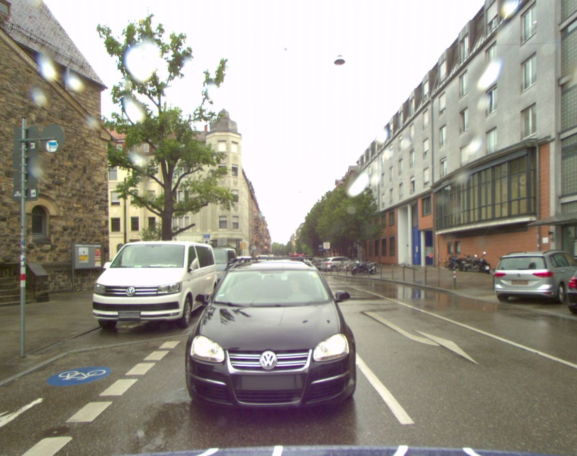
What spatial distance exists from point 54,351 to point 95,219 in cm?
1061

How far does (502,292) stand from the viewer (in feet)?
38.7

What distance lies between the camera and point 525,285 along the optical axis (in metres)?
11.4

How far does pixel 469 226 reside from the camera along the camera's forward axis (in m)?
25.9

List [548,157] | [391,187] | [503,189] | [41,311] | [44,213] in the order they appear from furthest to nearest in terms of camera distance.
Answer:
[391,187] → [503,189] → [548,157] → [44,213] → [41,311]

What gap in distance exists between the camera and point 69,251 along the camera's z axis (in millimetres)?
14433

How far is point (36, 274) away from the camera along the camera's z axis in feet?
36.7

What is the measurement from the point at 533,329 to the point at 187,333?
10.2m

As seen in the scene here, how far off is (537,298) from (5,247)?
17202 millimetres

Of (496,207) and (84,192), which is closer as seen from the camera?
(84,192)

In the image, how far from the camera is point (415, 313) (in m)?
10.7

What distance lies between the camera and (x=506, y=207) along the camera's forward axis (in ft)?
78.1

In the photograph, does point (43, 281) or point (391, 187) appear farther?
point (391, 187)

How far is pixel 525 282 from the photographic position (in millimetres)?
11355

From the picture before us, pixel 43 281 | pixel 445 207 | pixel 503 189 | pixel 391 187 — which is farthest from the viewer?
pixel 391 187

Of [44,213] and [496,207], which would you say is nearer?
[44,213]

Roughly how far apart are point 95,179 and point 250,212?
58.5m

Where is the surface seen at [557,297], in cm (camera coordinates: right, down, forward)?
(796, 212, 1098)

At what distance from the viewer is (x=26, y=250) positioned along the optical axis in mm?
12974

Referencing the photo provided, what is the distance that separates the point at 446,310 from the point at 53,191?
14749 millimetres

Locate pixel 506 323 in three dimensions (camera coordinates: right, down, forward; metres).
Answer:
(6.84, 3.04, 11.53)

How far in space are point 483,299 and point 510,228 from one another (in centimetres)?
1146

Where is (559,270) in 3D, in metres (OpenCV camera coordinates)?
(8.35, 1.35, 11.52)
